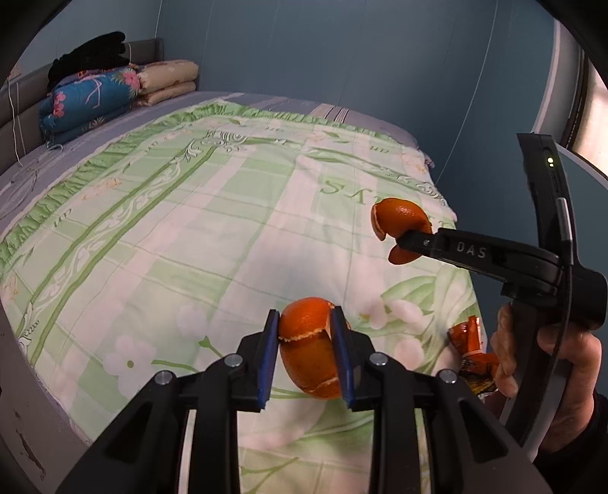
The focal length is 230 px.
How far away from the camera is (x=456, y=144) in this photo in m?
1.247

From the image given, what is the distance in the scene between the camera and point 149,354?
195 mm

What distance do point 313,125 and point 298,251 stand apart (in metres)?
0.633

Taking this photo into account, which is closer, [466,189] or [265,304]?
[265,304]

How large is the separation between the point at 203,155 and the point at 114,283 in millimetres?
408

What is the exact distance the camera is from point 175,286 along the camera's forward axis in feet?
0.866

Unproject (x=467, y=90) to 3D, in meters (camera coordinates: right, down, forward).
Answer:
(1.094, -1.128, 0.957)

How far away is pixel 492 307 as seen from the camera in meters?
0.630

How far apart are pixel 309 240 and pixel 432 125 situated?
4.995ft

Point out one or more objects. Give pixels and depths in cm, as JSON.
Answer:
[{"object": "bedspread", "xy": [213, 228], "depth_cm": 35.2}]

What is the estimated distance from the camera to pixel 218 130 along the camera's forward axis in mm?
654

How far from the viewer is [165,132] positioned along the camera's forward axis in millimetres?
642

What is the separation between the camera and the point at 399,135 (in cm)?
109.0

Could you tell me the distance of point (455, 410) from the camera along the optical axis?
47mm

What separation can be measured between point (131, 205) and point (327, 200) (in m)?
0.397

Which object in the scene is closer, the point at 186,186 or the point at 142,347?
the point at 142,347

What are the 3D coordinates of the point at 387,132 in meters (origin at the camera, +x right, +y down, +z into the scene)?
(0.449, -0.682, 1.075)

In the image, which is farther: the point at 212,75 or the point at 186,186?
the point at 212,75
